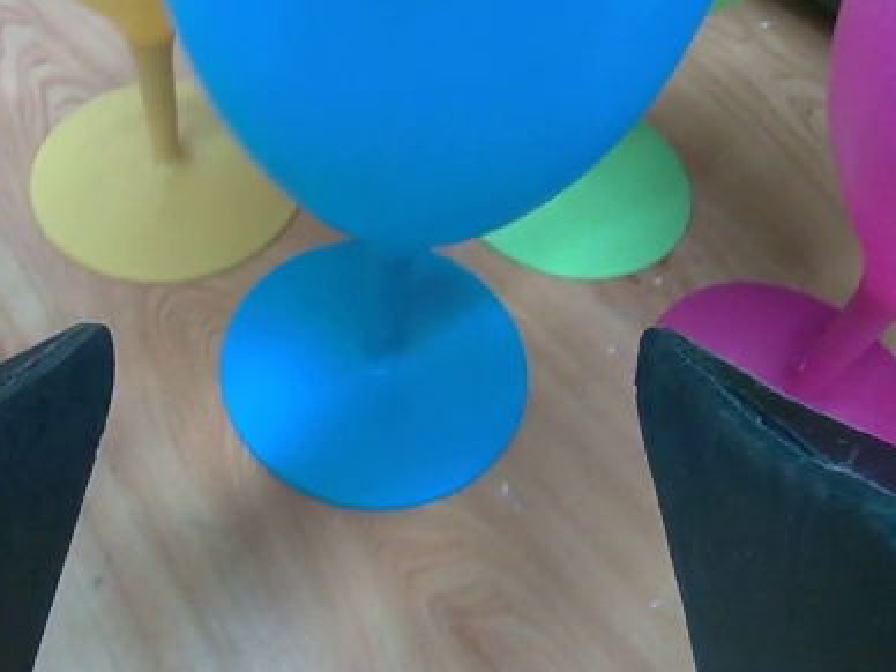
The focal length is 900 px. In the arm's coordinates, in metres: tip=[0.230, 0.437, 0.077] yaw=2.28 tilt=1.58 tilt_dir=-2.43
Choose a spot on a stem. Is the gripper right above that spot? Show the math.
Stem: at (155, 58)
Where the gripper would land: (370, 349)
Offset right in the picture ≈ -0.053 m
Offset up in the picture ≈ 0.087 m
Picture right, in the arm's axes = (cos(yaw), sin(yaw)) = (cos(2.28), sin(2.28)) = (-0.651, 0.759)
Picture up, in the arm's axes = (-sin(yaw), cos(yaw)) = (-0.759, -0.651)
Move = offset right · picture right + offset up · picture up = -0.053 · (-0.651, 0.759) + 0.087 · (-0.759, -0.651) = (-0.032, -0.097) m
Target = tip + move = (0.230, 0.437) + (-0.032, -0.097) = (0.198, 0.340) m
Length of the move = √((-0.032)² + (-0.097)²) = 0.102 m
Lined up (within 0.02 m)? 0.102 ≥ 0.02, so no
